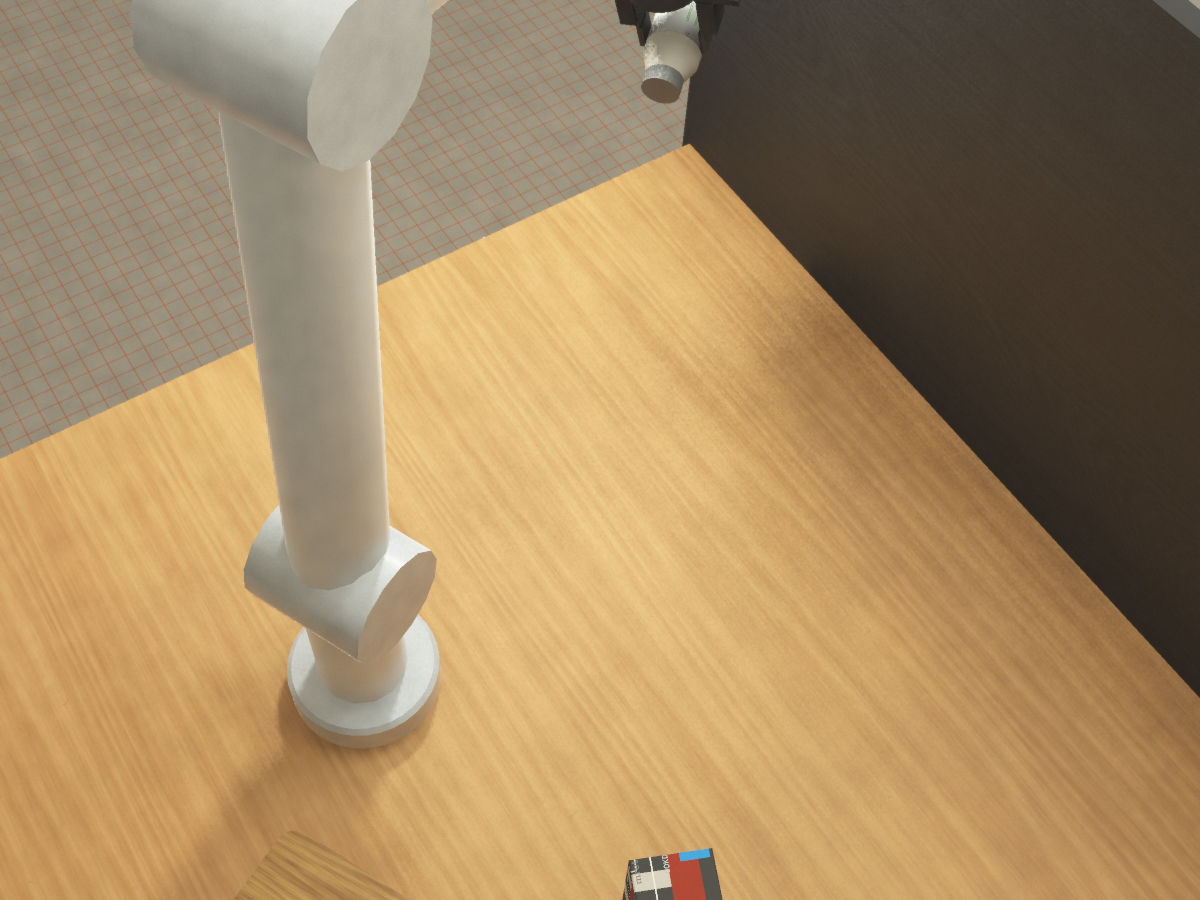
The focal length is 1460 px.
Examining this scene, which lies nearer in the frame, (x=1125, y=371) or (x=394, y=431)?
(x=1125, y=371)

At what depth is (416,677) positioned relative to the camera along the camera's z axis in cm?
116.7

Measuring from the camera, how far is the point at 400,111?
701 mm

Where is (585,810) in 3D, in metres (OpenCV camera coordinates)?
(-0.011, 0.284, 1.148)

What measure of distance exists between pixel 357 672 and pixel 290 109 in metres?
0.569

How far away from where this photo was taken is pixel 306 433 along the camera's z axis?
0.859 meters

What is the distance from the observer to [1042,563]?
4.213ft

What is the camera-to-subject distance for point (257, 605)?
1235 mm

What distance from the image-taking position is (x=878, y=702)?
47.51 inches

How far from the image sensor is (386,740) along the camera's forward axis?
1.162 m

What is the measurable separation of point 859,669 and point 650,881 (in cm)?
41.8

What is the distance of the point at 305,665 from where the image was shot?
3.836 ft

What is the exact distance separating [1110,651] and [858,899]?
31.7 cm

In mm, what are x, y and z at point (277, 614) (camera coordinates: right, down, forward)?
(-273, 139, 1231)

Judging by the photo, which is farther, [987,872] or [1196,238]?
[987,872]

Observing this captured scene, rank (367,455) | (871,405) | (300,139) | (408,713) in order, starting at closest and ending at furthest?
(300,139), (367,455), (408,713), (871,405)

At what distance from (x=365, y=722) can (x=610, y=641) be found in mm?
217
